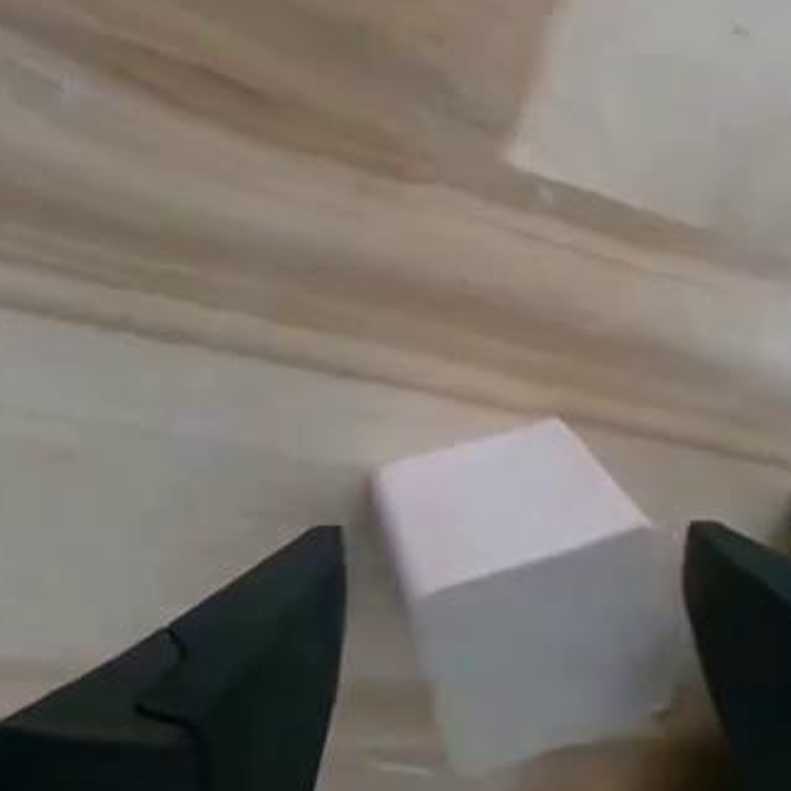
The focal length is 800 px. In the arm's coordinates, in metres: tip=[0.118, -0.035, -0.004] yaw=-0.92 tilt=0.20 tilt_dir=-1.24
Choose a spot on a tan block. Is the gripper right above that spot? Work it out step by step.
Tan block: pixel (529, 578)
Where the gripper would land: (525, 556)
Gap right in the image: about -0.004 m
Gap up in the image: about 0.008 m (as if seen from straight overhead; perspective puts the point's pixel below the landing spot)
Image right, in the arm's axes = (cos(yaw), sin(yaw)) = (cos(-0.92), sin(-0.92)) = (0.606, -0.796)
Image up, in the arm's axes = (-sin(yaw), cos(yaw)) = (0.796, 0.606)
Move = gap right * image right + gap up * image up = -0.004 * (0.606, -0.796) + 0.008 * (0.796, 0.606) = (0.004, 0.008) m
Target = tip + move = (0.118, -0.035) + (0.004, 0.008) = (0.122, -0.027) m
Distance to move = sqrt(0.004^2 + 0.008^2) = 0.009 m
Lined up (within 0.02 m)? 0.009 < 0.02, so yes
